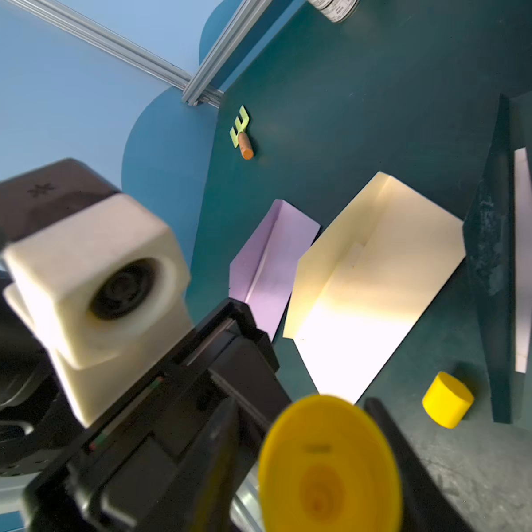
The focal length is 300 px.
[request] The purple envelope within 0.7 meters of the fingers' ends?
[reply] Yes.
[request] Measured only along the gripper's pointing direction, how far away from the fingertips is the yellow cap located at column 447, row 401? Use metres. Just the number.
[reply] 0.082
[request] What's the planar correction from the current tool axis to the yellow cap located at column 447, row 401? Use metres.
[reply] right: 0.104, down: 0.096
